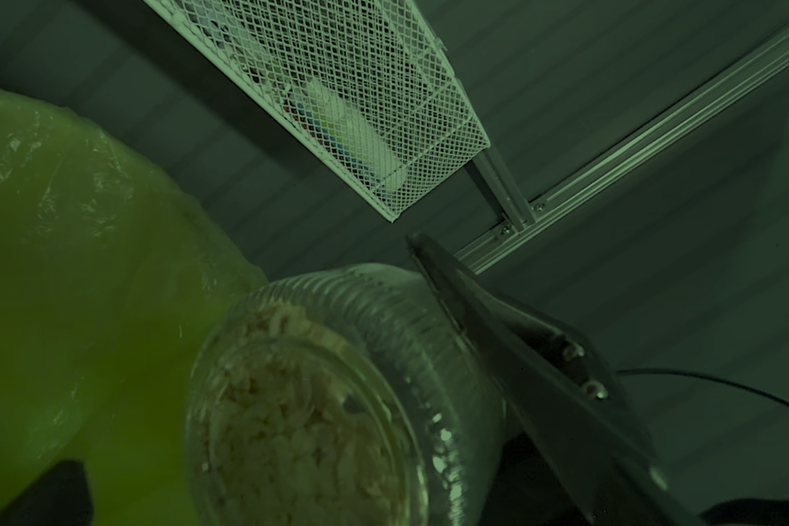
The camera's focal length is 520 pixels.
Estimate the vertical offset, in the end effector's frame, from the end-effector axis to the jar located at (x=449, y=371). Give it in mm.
2 mm up

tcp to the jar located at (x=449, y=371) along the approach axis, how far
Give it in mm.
roughly 24 mm

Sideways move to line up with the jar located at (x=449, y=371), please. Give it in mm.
25 mm right

